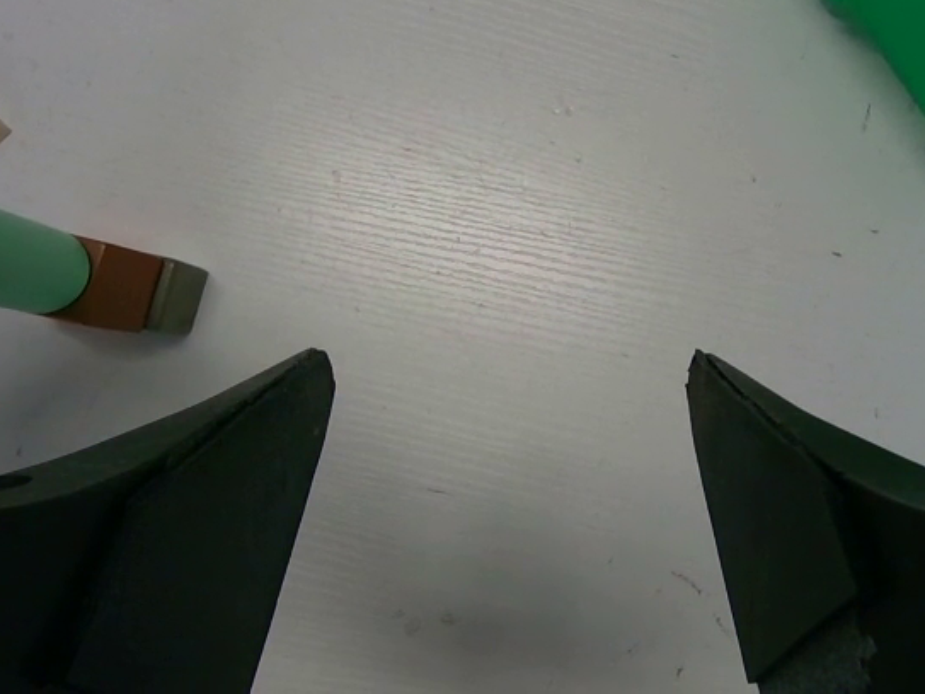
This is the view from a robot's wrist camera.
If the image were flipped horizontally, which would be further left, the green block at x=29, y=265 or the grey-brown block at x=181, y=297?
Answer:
the grey-brown block
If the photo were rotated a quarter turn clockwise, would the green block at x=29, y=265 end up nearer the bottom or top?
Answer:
top
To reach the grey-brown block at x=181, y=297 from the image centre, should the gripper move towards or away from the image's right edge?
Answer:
away from
